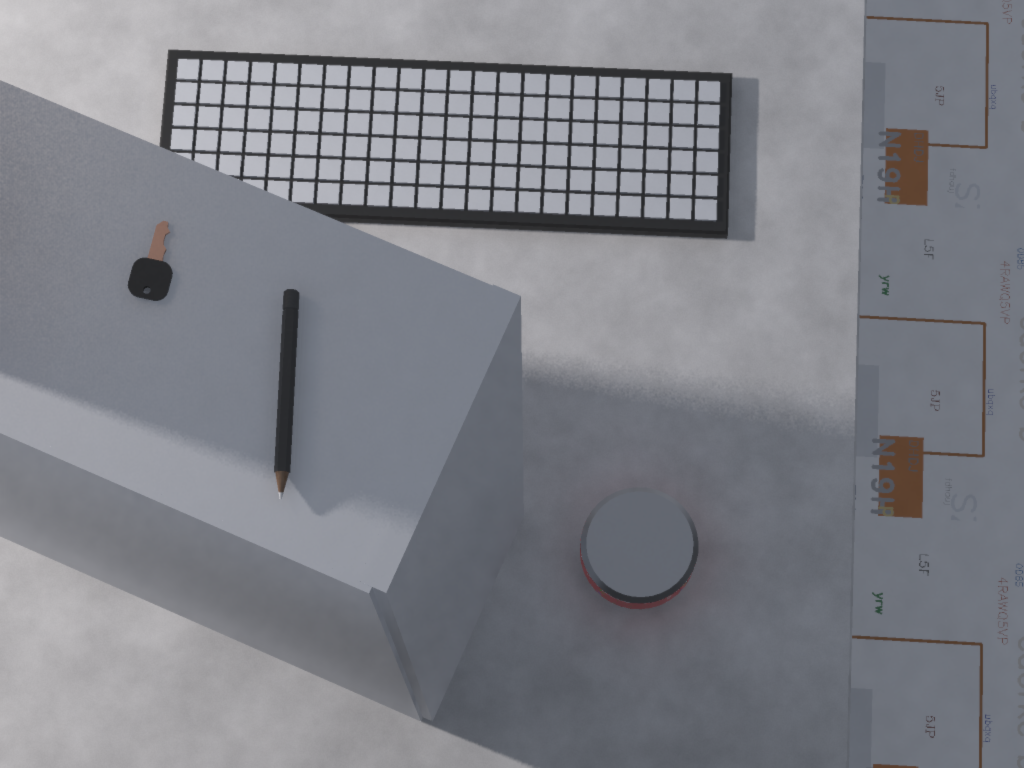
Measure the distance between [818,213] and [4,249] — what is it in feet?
2.550

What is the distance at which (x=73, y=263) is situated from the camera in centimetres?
120.2

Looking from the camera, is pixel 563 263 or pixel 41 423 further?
pixel 563 263

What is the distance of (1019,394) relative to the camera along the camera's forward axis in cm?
240.3

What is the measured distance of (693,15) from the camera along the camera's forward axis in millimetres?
1845

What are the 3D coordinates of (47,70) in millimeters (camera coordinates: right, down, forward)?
(-359, -242, 1837)

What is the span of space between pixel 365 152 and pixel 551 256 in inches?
6.36

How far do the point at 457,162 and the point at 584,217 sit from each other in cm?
10.6

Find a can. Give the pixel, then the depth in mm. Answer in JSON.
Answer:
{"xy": [638, 548], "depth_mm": 1706}

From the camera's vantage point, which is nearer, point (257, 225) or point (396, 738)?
point (257, 225)

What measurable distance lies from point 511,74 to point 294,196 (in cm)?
19.1

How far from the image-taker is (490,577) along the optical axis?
168.8 centimetres

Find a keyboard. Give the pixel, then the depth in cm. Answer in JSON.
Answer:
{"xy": [462, 140], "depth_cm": 180.6}

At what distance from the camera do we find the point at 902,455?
7.835 feet

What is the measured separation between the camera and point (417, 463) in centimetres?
117.4

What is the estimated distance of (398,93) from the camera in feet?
5.957

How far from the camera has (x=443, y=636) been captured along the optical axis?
1.530m

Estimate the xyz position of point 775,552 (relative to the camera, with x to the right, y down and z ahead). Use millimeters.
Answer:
(193, 123, 1740)
